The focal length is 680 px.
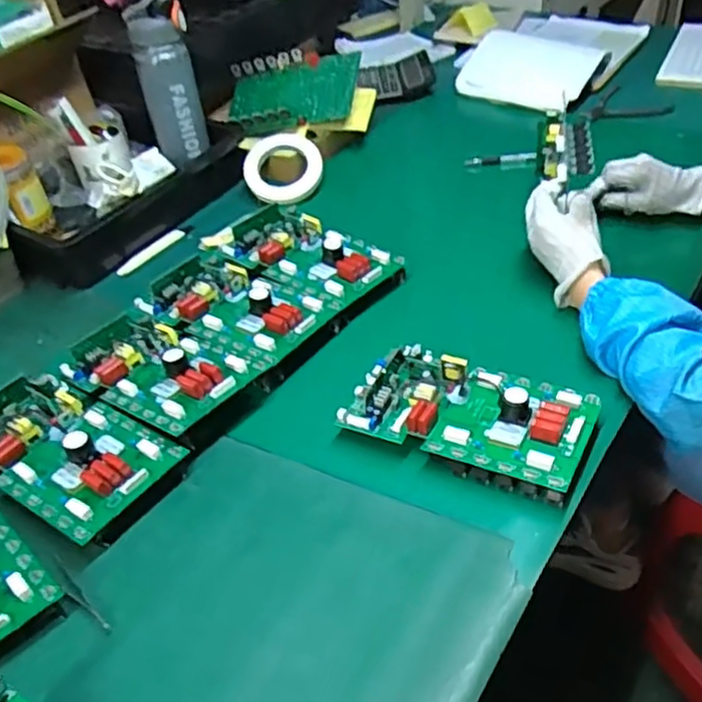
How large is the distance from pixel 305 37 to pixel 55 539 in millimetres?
1104

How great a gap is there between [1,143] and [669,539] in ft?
3.633

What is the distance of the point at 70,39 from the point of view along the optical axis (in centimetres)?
110.6

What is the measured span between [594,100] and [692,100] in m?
0.165

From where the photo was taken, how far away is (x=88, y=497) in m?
0.596

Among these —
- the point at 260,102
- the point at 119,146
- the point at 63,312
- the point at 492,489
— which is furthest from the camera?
the point at 260,102

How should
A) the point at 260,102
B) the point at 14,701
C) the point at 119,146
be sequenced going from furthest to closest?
the point at 260,102
the point at 119,146
the point at 14,701

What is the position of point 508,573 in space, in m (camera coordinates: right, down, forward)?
(0.128, 0.180, 0.528)

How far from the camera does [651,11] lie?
220.1cm

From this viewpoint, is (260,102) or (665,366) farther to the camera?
(260,102)

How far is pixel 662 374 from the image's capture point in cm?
61.7

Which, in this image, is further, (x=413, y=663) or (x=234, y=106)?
(x=234, y=106)

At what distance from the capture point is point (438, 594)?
0.515 metres

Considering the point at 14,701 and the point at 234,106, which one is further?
the point at 234,106

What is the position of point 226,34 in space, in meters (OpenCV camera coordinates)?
(-0.210, -0.534, 1.286)

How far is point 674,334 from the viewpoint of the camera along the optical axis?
64.3 cm

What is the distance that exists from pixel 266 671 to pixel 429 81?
111.7 centimetres

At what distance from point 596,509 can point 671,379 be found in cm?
46.7

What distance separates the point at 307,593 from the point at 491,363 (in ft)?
1.106

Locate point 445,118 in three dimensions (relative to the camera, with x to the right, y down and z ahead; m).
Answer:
(0.165, -0.389, 1.235)

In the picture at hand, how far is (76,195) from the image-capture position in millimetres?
1090

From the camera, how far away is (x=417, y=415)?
63.4 centimetres

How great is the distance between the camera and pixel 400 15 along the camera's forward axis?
1.562 meters
